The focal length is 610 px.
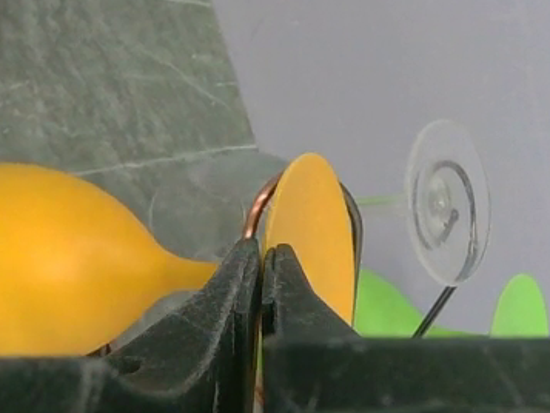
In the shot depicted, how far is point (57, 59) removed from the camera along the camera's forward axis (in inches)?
18.90

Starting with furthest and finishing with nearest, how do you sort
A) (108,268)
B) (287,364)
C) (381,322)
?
(381,322)
(108,268)
(287,364)

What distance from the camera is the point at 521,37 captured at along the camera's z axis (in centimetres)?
41.3

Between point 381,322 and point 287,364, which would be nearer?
point 287,364

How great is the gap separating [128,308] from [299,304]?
120mm

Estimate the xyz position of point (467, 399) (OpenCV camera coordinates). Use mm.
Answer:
(10, 10, 33)

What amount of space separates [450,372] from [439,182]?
23.0 centimetres

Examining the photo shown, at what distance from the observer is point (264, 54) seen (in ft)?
1.90

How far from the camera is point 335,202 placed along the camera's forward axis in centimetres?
20.2

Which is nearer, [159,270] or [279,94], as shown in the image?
[159,270]

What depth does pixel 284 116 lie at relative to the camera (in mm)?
600

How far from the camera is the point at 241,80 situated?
617mm

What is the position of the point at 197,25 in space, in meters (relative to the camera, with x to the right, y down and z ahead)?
(-0.074, -0.175, 0.580)

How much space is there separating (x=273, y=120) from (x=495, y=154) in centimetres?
23.2

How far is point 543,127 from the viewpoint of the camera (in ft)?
1.42

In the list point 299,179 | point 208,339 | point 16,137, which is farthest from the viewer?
point 16,137

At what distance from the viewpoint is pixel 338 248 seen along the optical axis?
201 mm

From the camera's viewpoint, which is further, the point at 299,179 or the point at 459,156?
the point at 459,156

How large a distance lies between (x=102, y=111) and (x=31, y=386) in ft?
1.65

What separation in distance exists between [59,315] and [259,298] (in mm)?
109

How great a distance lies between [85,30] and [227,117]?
0.17m

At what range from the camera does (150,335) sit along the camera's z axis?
9.0 centimetres

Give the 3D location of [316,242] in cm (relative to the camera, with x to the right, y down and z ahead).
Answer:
(1.3, 1.1, 19.0)
